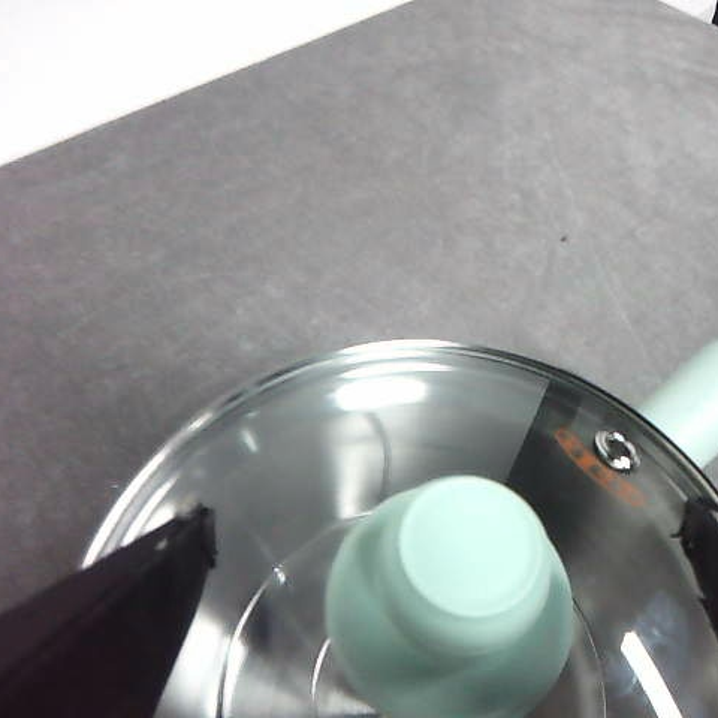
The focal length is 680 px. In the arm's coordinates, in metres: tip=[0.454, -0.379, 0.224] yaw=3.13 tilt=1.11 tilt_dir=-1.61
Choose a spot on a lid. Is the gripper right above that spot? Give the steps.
Lid: at (292, 456)
Going straight down, the gripper lands at: (456, 522)
Gap right in the image: about -0.038 m
Gap up in the image: about 0.036 m
Image right, in the arm's axes = (cos(yaw), sin(yaw)) = (cos(3.13), sin(3.13)) = (-1.000, 0.012)
Image up, in the arm's axes = (-sin(yaw), cos(yaw)) = (-0.012, -1.000)
Move = gap right * image right + gap up * image up = -0.038 * (-1.000, 0.012) + 0.036 * (-0.012, -1.000) = (0.038, -0.036) m
New position = tip + move = (0.454, -0.379) + (0.038, -0.036) = (0.492, -0.415) m
Distance to move = sqrt(0.038^2 + (-0.036)^2) = 0.052 m
Lined up (within 0.02 m)? 0.052 >= 0.02, so no
